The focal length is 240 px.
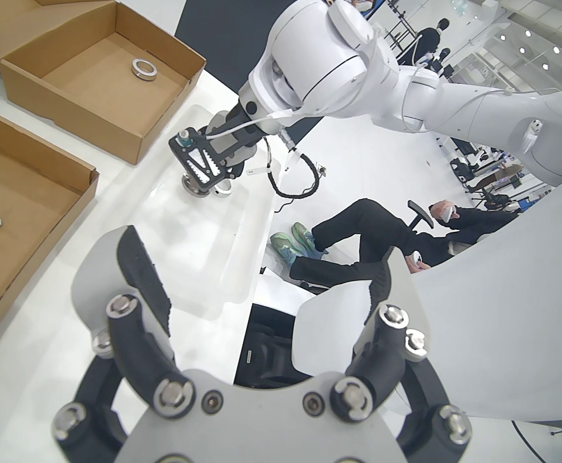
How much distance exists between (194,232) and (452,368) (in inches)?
16.40

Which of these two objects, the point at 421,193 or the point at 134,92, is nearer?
the point at 134,92

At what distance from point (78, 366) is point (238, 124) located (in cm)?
34.7

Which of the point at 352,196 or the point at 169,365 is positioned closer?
the point at 169,365

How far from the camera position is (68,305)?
0.858ft

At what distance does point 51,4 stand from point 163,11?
2.070m

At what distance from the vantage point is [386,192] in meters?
3.003

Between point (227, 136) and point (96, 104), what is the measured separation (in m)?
0.286

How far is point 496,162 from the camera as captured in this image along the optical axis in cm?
548.5

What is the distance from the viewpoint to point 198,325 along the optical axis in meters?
0.350

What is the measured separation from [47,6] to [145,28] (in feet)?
0.719

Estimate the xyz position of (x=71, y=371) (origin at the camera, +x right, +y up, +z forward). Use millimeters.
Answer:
(-239, -160, 239)

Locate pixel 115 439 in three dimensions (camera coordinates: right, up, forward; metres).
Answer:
(-0.047, -0.059, 0.059)

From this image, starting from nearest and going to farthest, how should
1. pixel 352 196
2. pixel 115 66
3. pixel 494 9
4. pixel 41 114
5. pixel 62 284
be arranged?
pixel 62 284 < pixel 41 114 < pixel 115 66 < pixel 352 196 < pixel 494 9

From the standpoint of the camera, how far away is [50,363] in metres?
0.230

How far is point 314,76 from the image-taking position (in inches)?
9.94

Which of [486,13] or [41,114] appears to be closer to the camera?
[41,114]

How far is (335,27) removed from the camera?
238mm

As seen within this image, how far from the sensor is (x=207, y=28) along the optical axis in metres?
0.951

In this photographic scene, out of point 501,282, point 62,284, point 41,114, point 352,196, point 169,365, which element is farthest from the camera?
point 352,196

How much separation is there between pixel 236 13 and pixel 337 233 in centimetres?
112.9

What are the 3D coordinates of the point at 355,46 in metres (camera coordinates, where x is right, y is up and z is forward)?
(0.076, 0.188, 0.243)

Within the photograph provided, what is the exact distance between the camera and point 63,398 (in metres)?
0.224
